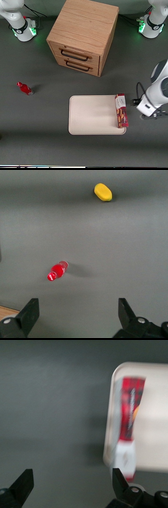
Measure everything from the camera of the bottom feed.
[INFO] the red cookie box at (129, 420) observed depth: 28.8 cm
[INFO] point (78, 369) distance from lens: 33.9 cm
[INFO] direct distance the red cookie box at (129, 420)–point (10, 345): 33.6 cm
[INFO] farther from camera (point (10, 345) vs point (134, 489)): point (10, 345)
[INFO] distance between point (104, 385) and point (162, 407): 16.0 cm
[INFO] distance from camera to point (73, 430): 36.6 cm
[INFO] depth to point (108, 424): 35.9 cm
